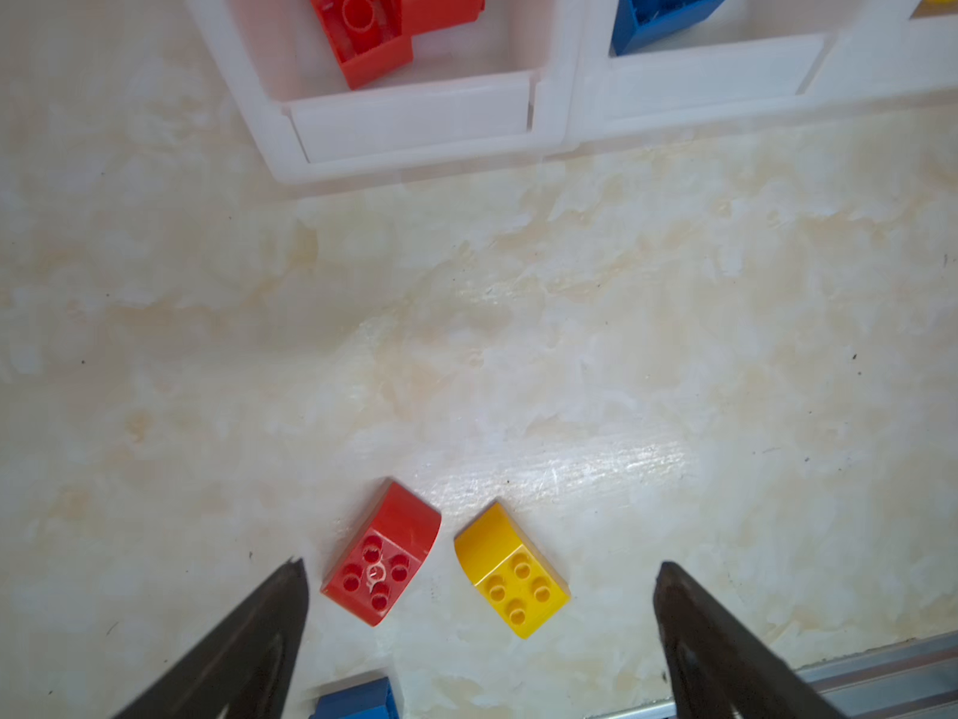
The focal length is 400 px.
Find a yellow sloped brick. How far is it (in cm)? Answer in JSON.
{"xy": [510, 573], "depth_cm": 20.3}
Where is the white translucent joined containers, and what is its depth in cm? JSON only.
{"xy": [411, 118], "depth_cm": 15.4}
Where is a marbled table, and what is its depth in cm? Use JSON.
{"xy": [722, 373], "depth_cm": 22.2}
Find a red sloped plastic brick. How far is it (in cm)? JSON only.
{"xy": [380, 555], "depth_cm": 19.2}
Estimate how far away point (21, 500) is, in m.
0.194
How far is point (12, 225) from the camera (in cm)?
18.0
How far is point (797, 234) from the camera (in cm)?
21.7
